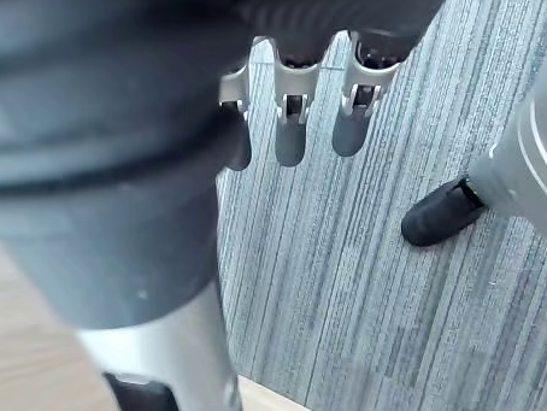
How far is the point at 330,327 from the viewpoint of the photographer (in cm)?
63.9

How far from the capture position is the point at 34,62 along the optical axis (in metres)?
0.036

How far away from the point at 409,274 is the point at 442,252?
0.193ft

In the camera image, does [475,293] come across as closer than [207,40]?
No

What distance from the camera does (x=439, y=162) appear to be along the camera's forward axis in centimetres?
58.2

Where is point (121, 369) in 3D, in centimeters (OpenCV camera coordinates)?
(-2.6, 2.8, 5.8)

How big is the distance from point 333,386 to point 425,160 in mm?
408

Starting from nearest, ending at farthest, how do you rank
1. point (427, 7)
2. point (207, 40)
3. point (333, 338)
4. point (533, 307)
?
point (207, 40)
point (427, 7)
point (533, 307)
point (333, 338)

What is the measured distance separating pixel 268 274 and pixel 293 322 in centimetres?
10.1

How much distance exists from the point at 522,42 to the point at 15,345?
0.736m

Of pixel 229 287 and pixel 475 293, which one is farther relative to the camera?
pixel 229 287

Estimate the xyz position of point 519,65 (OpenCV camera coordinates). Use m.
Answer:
(0.333, -0.188, 0.546)

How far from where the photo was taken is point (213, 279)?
63mm

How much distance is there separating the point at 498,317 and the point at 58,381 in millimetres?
600

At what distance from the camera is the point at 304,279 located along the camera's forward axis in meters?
0.661

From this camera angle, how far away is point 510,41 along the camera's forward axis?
552mm

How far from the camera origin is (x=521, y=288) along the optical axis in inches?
21.07

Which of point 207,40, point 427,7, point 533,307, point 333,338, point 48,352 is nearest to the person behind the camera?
point 207,40

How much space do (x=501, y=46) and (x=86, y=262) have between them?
2.135 feet

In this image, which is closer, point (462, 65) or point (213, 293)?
point (213, 293)

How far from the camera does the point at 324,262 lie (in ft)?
2.124

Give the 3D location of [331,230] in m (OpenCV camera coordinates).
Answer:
(0.100, 0.045, 0.644)

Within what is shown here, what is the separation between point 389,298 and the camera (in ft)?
1.977
